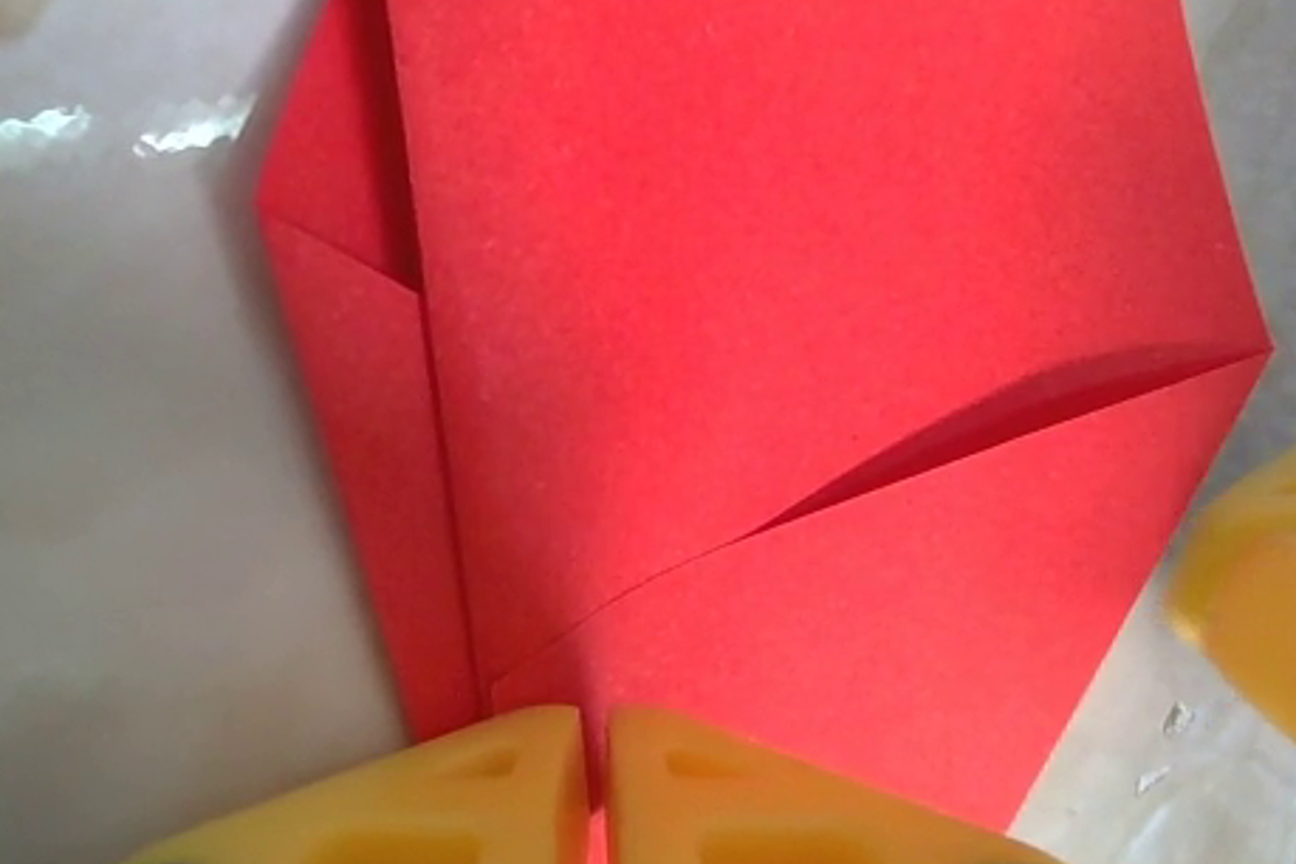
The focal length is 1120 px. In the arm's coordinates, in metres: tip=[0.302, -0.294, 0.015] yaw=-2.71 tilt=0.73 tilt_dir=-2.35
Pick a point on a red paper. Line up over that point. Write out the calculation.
Red paper: pixel (828, 362)
Where the gripper would land: (579, 749)
Offset right in the picture: about 0.029 m
Offset up in the picture: about 0.030 m
Picture right, in the arm's axes = (cos(yaw), sin(yaw)) = (cos(-2.71), sin(-2.71)) = (-0.908, -0.418)
Picture up, in the arm's axes = (-sin(yaw), cos(yaw)) = (0.418, -0.908)
Move = offset right * picture right + offset up * picture up = 0.029 * (-0.908, -0.418) + 0.030 * (0.418, -0.908) = (-0.014, -0.039) m
Goal = tip + move = (0.302, -0.294) + (-0.014, -0.039) = (0.288, -0.333) m
Distance to move = sqrt((-0.014)^2 + (-0.039)^2) = 0.041 m
Already lined up (within 0.02 m)? 0.041 >= 0.02, so no
